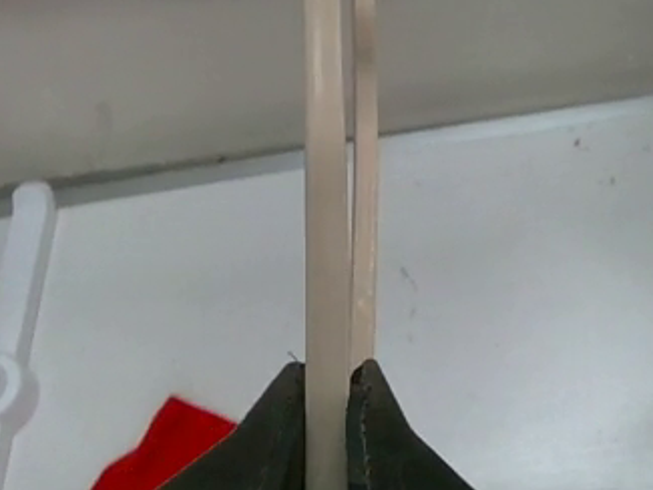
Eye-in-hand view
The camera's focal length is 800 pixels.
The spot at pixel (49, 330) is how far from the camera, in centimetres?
~62.2 cm
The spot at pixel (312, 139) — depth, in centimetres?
~13.4 cm
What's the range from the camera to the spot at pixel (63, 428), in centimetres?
~57.1 cm
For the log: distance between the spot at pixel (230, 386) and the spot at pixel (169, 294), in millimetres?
~98 mm
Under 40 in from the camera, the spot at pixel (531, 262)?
Yes
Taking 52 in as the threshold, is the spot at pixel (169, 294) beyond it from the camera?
No
